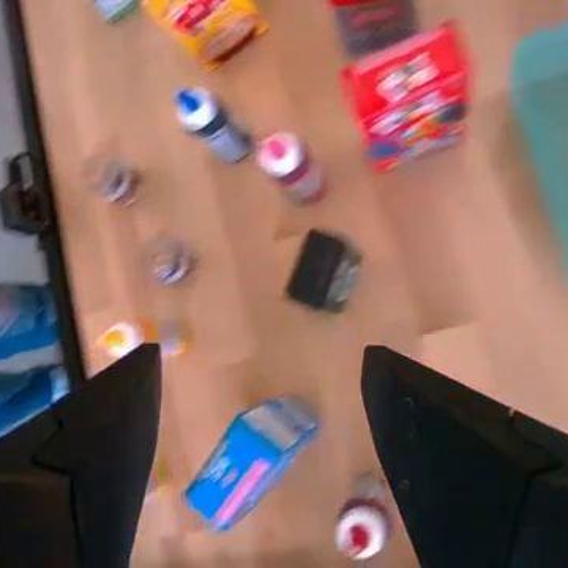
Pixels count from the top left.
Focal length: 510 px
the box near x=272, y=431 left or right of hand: Right.
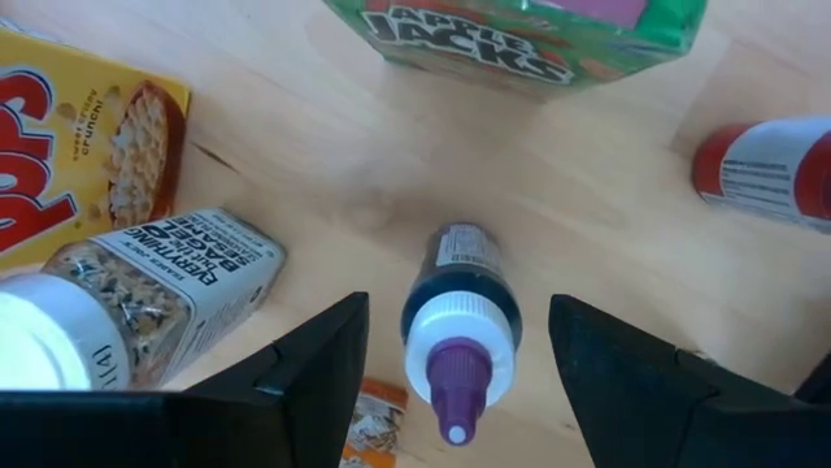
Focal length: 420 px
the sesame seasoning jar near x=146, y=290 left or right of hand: Left.
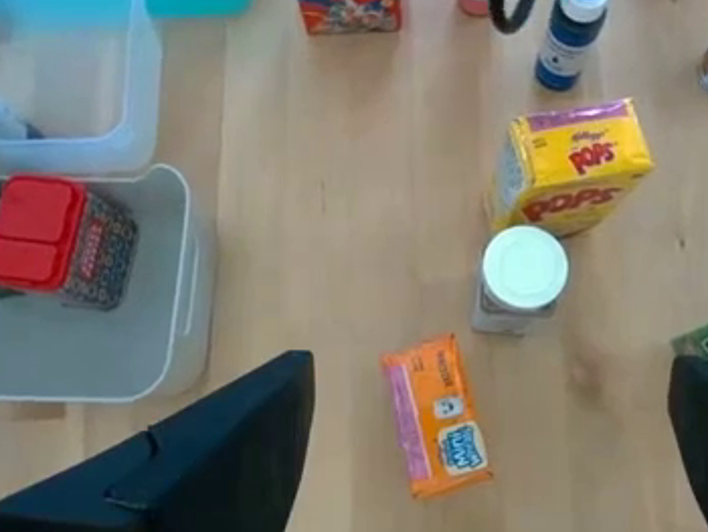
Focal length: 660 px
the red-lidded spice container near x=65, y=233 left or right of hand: Left.
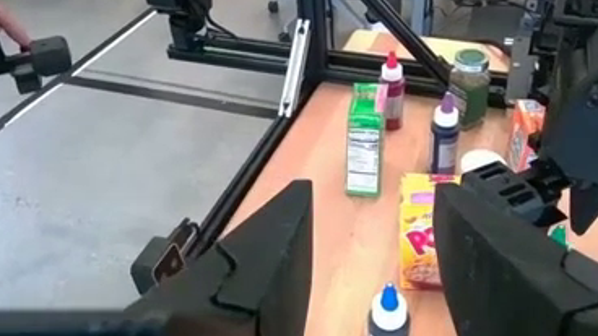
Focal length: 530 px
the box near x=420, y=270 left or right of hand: Right.
